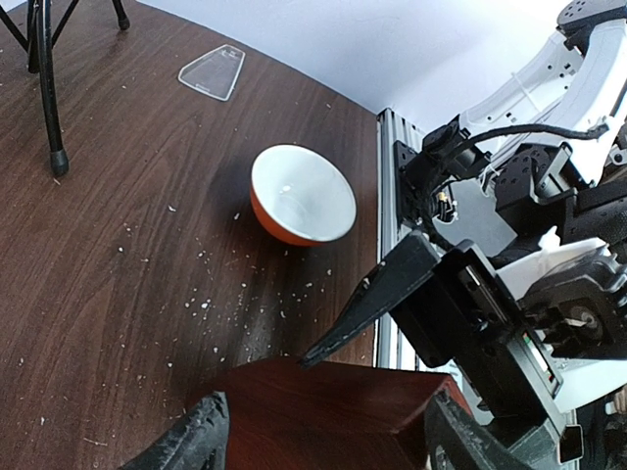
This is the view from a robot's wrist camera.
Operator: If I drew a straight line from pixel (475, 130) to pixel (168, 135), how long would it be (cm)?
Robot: around 38.3cm
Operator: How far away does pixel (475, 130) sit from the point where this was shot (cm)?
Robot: around 38.7cm
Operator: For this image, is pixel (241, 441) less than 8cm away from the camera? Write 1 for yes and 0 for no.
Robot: 0
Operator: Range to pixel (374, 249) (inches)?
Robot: around 16.5in
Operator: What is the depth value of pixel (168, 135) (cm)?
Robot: around 33.5cm
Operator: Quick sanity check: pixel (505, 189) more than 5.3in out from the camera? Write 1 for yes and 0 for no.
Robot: 1
